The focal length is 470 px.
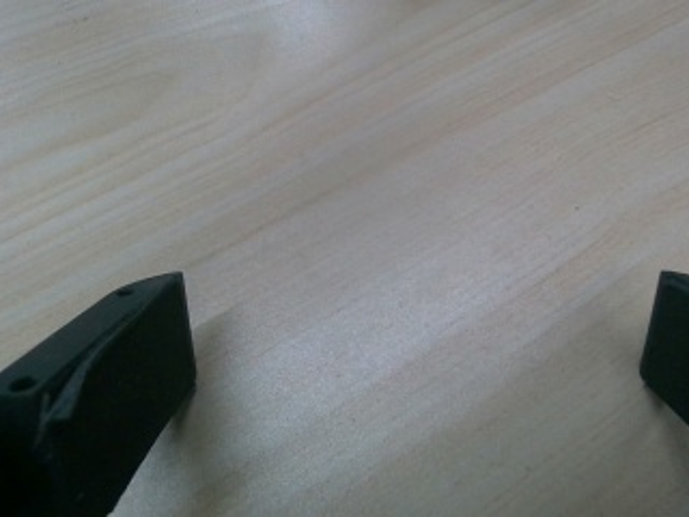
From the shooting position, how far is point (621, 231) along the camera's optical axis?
11.2 centimetres

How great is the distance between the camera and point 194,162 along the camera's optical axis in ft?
0.420

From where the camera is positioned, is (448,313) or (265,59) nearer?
(448,313)

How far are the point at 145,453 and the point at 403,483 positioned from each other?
0.157 feet

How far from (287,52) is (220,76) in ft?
0.071

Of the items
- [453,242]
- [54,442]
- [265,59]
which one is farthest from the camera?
[265,59]

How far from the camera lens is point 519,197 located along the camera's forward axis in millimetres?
118

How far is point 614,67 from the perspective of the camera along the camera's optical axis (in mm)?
136

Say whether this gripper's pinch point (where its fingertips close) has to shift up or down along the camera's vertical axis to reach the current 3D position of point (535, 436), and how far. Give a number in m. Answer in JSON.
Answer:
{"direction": "down", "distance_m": 0.029}

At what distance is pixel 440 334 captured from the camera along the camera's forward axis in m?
0.104

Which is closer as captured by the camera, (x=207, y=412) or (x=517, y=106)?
(x=207, y=412)

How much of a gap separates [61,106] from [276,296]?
8.9cm

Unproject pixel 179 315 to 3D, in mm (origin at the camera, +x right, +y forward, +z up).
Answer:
(-29, 83, -10)

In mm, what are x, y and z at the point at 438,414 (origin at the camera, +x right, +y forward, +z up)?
(20, 96, -32)

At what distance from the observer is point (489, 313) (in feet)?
0.345

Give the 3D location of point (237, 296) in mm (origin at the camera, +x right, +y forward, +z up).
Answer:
(-25, 111, -9)

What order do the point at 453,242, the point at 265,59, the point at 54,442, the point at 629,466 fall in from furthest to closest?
1. the point at 265,59
2. the point at 453,242
3. the point at 629,466
4. the point at 54,442

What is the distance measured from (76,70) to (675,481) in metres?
0.187

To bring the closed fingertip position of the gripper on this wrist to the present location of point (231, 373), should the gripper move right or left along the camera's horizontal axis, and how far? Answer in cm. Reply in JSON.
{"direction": "left", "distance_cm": 4.0}

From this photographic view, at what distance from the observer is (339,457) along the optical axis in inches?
3.70

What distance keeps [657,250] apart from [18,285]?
0.506 ft

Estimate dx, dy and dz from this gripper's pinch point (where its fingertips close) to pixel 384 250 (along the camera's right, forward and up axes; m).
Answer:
(-0.006, 0.001, 0.009)

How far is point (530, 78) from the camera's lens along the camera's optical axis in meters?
0.135

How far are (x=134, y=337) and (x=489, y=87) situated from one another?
11.6 cm

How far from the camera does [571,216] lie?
0.376ft

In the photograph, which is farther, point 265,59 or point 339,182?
point 265,59

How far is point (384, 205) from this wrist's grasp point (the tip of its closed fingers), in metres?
0.023
